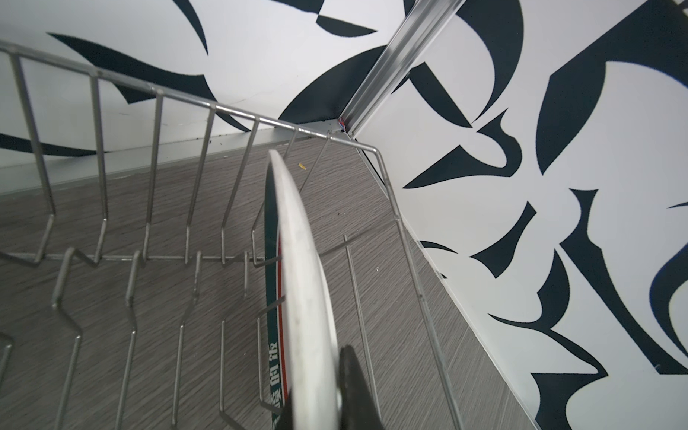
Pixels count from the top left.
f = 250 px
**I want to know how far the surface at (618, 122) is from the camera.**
26.6 cm

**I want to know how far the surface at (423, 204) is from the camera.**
42.9 cm

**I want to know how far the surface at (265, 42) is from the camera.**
23.5 cm

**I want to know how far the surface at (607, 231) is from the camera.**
29.5 cm

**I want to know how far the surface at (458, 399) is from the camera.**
29.6 cm

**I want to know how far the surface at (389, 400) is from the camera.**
24.7 cm

